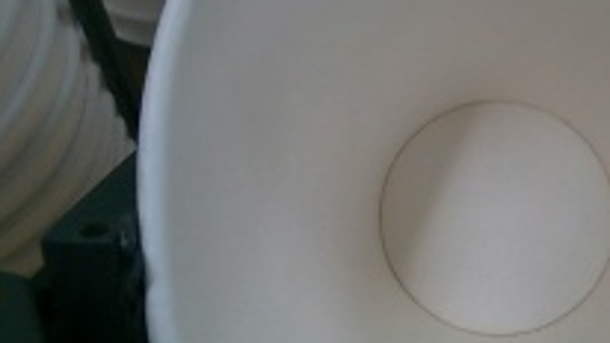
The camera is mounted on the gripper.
Compared with the point at column 125, row 306, the point at column 34, row 235 is farther from the lens by 92mm.
Compared with the point at column 134, row 303, the point at column 78, row 48 is farther from the lens by 85mm.
Compared with the point at column 22, row 99, the point at column 111, row 134 is farther from the lens by 44mm.
Along the camera's viewing axis, the point at column 131, row 128 is 200mm out.
